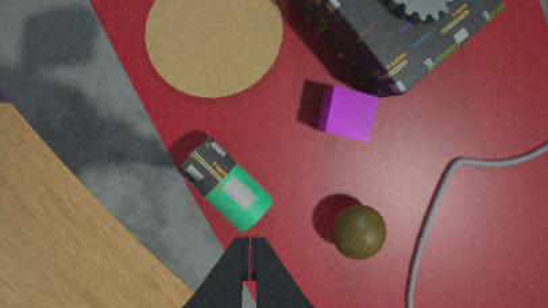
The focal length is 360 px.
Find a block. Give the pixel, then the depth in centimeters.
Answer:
[347, 114], 22.7 centimeters

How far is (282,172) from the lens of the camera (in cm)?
25.9

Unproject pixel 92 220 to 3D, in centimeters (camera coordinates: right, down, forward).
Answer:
(-57.7, 20.5, 101.6)

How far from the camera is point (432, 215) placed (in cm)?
26.3

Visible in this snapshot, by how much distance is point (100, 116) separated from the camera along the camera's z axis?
249mm

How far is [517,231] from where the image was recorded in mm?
276

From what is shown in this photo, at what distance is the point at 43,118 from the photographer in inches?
9.68

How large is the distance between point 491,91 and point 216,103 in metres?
0.227

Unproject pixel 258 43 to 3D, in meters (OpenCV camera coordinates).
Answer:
(-0.010, -0.078, 0.245)

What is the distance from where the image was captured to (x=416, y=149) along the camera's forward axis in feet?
0.862

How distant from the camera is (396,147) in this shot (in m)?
0.262

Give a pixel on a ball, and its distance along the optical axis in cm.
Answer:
(359,231), 22.7 cm

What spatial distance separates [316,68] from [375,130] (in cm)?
6.3

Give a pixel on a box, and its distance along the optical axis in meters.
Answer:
(377, 30), 0.193 meters

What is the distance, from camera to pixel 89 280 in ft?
3.394

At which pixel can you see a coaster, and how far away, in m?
[213, 33], 0.243 m

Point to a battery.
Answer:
(226, 184)
